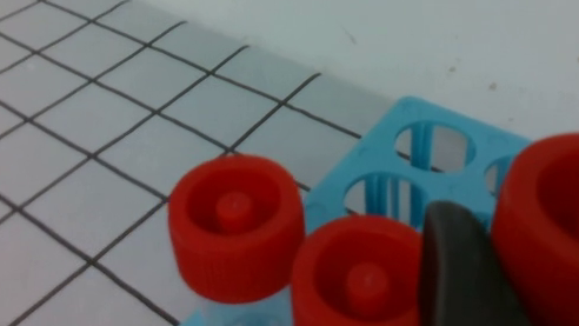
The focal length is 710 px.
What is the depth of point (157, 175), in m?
0.302
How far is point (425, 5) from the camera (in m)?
0.292
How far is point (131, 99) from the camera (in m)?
0.347
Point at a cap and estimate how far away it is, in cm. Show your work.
Location: (235, 208)
Edge pixels: (229, 156), (245, 301)
Apparent span = sqrt((245 - 229)^2 + (301 - 156)^2) = 146 px
Physical span ≈ 3.4 cm
Depth = focal length * physical span / apparent span = 710 * 3.4 / 146 = 16.5 cm
